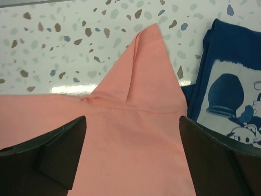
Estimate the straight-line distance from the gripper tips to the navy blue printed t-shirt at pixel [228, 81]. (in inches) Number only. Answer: 8.8
